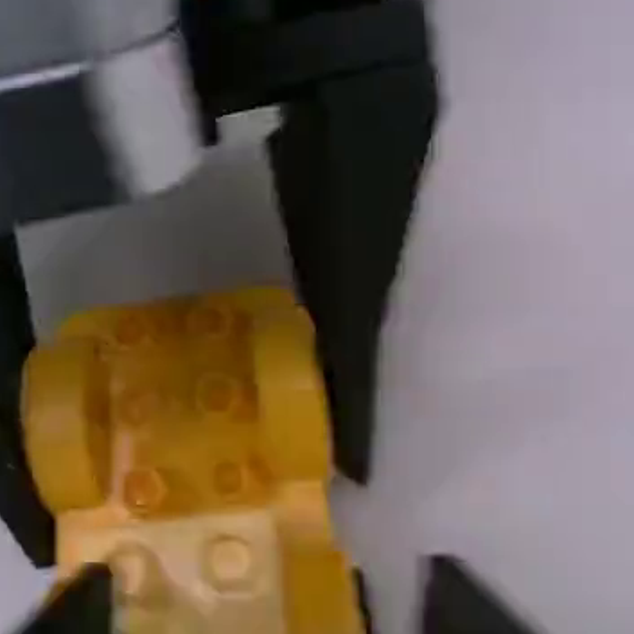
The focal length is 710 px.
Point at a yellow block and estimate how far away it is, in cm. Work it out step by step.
Pixel: (176, 422)
Edges: (60, 564), (330, 519)
Apparent span = sqrt((330 - 60)**2 + (564 - 519)**2) = 274 px
Real span ~ 4.8 cm
Distance from the camera = focal length * real span / apparent span = 710 * 4.8 / 274 = 12.4 cm
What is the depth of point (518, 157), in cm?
18.3
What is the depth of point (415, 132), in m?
0.110
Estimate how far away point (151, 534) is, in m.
0.121
